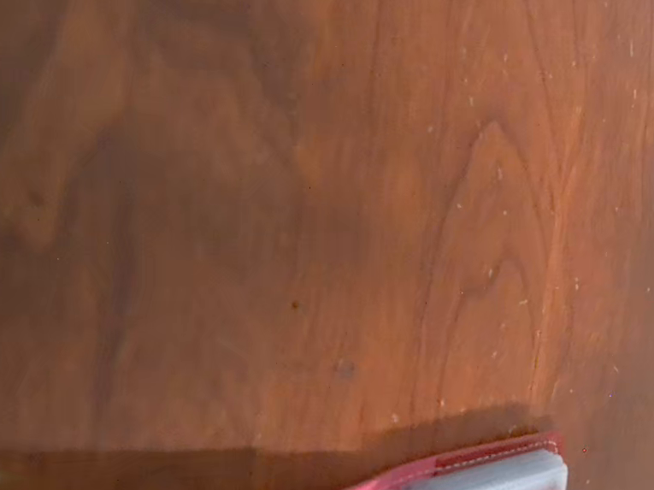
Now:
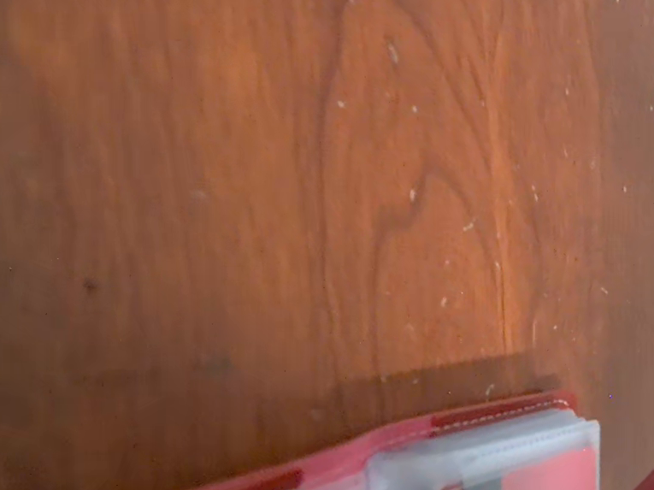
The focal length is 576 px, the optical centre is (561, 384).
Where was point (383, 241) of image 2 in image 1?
[463, 304]
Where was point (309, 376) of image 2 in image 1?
[397, 391]
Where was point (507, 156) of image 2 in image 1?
[561, 253]
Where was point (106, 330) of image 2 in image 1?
[295, 335]
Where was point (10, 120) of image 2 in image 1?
[283, 201]
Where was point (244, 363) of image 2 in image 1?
[361, 373]
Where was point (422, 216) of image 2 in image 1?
[493, 290]
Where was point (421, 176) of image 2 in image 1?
[499, 261]
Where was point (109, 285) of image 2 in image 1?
[304, 306]
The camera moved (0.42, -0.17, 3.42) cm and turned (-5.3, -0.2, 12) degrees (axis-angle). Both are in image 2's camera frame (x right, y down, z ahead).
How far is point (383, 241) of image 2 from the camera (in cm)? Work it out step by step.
Match in image 1: (463, 304)
Lens distortion: small, but non-square pixels can throw off triangulation
Depth: about 10.4 cm
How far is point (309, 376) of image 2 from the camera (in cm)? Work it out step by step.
Match in image 1: (397, 391)
Lens distortion: small
Without the rotation = (397, 391) rotated by (5.3, 0.2, -12) degrees = (399, 372)
Disparity in x = 399 - 309 = 90 px
Pixels from centre = 399 - 561 = -162 px
Depth = (focal length * move right - pixels from centre * move ahead) / disparity = (576 * 0.42 - (-162) * 3.42) / 90 = (241.92 - (-554.04)) / 90 = 795.96 / 90 = 8.8 cm
